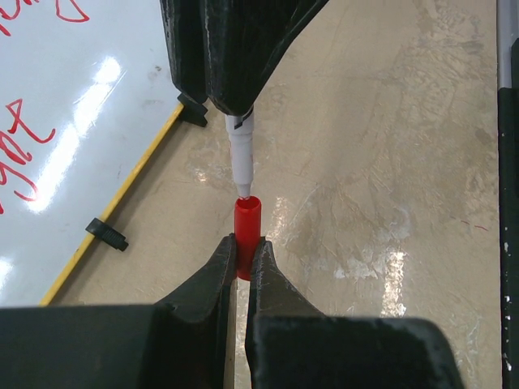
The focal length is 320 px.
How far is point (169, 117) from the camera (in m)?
0.314
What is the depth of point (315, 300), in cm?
25.5
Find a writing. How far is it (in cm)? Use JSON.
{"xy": [11, 149], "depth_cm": 25.6}
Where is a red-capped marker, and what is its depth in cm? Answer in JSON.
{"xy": [247, 208], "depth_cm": 12.6}
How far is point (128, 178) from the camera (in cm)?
29.0
